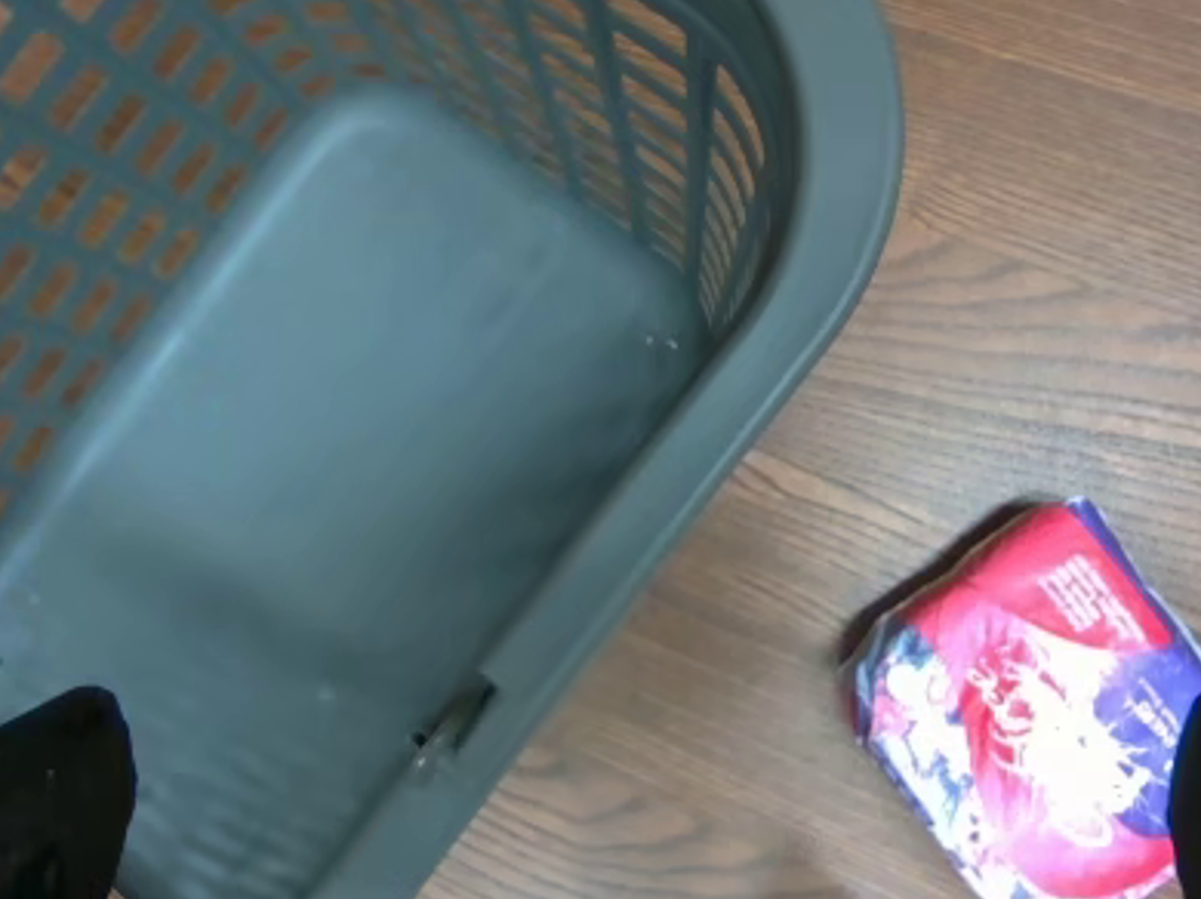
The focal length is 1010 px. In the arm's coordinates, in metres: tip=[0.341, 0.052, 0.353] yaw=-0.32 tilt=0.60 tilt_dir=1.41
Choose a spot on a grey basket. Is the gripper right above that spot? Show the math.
Grey basket: pixel (272, 189)
Going straight down, the gripper lands at: (716, 576)
Gap right in the image ≈ -0.207 m
Gap up in the image ≈ 0.179 m
Image right, in the arm's axes = (cos(yaw), sin(yaw)) = (cos(-0.32), sin(-0.32)) = (0.949, -0.315)
Image up, in the arm's axes = (-sin(yaw), cos(yaw)) = (0.315, 0.949)
Move = gap right × image right + gap up × image up = -0.207 × (0.949, -0.315) + 0.179 × (0.315, 0.949) = (-0.140, 0.235) m
Goal = tip + move = (0.341, 0.052) + (-0.140, 0.235) = (0.201, 0.287) m
Distance to move = √((-0.140)² + 0.235²) = 0.274 m
Lined up (within 0.02 m)? 0.274 ≥ 0.02, so no
